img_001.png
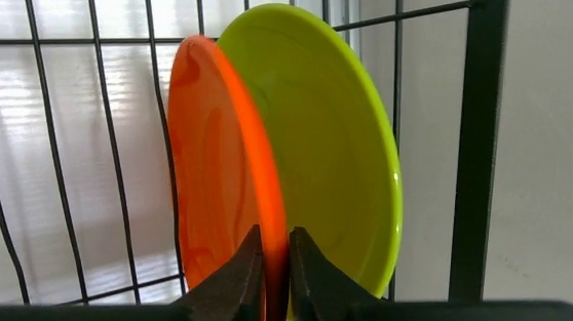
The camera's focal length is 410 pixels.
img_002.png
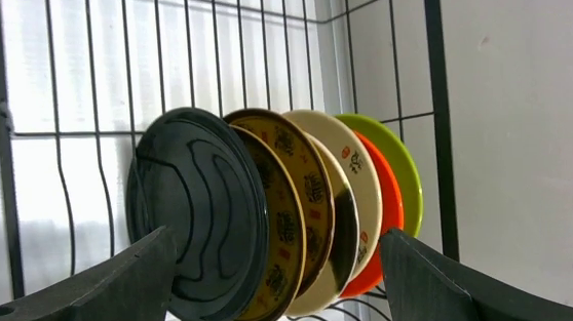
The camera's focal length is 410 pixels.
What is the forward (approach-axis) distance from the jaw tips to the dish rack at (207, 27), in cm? 26.5 cm
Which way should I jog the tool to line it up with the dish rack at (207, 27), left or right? Left
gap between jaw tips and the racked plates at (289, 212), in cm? 11.9 cm
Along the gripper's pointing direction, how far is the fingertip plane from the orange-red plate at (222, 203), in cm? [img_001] 3.5 cm
